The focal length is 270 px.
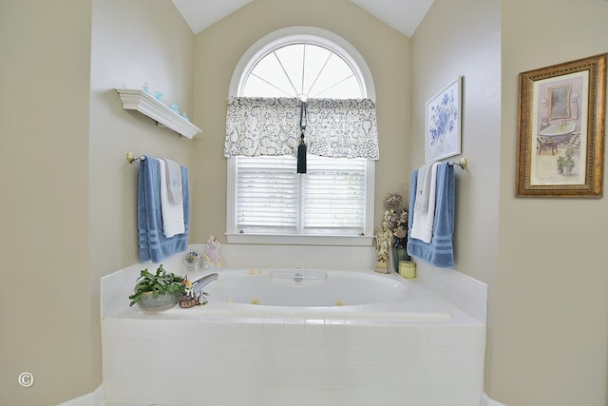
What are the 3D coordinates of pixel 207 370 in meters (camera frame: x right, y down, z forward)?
(-0.52, 0.90, 1.43)

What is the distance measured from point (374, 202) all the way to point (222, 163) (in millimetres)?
1467

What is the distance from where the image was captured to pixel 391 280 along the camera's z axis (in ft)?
7.18

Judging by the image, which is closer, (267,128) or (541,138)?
(541,138)

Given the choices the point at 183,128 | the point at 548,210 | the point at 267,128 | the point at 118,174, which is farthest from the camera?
the point at 267,128

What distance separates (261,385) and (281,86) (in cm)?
242

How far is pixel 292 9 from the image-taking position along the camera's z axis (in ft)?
8.04

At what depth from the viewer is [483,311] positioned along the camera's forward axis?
143cm

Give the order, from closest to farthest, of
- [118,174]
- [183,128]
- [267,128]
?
1. [118,174]
2. [183,128]
3. [267,128]

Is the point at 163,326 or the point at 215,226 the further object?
the point at 215,226

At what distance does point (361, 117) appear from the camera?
2436 mm

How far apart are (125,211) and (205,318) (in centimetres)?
80

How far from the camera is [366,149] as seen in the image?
243 centimetres

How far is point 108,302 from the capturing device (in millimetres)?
1459

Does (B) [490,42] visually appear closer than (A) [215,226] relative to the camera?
Yes

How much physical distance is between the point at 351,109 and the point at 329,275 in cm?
151

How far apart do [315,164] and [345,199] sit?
1.40 ft

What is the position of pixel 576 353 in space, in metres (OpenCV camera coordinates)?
(1.31, 0.72, 1.28)

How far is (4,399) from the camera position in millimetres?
1366

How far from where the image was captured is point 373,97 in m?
2.47

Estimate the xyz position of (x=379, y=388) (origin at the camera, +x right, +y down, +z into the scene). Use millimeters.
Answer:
(400, 982, 1411)

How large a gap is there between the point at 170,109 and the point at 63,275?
1.13 m

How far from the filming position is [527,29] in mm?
1312
